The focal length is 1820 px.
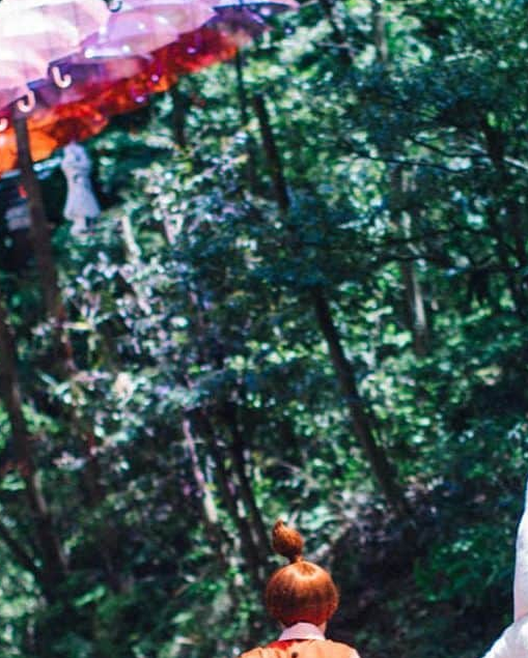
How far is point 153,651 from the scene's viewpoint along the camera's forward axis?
16.7 meters

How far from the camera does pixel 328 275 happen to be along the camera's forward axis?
43.5ft

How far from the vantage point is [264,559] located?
50.7ft

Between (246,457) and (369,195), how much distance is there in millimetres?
2783

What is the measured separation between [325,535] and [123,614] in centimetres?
336

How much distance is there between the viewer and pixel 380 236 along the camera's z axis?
1361 centimetres

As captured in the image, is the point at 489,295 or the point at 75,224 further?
the point at 75,224

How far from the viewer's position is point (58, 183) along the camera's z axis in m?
23.3

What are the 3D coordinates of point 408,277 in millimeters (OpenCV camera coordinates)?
(1215, -436, 15330)

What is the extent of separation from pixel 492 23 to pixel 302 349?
10.8 feet

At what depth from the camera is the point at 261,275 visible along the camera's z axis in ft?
43.9

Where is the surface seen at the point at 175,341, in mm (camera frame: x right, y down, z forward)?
(-732, 105, 15117)

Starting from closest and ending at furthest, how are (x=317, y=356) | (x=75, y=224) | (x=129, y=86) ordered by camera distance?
(x=129, y=86), (x=317, y=356), (x=75, y=224)

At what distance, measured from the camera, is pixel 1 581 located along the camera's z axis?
20043 mm

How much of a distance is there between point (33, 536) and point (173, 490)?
11.6ft

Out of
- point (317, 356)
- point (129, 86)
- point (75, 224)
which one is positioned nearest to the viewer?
point (129, 86)

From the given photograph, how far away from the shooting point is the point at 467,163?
13324 millimetres

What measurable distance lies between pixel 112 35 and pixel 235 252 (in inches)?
125

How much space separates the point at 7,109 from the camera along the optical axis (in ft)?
41.5

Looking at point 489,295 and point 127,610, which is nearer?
point 489,295

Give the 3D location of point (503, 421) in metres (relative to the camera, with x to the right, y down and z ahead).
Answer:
(1.64, 0.63, 12.41)

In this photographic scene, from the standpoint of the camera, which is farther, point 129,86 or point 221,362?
point 221,362

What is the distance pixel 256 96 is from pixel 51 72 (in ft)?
8.52
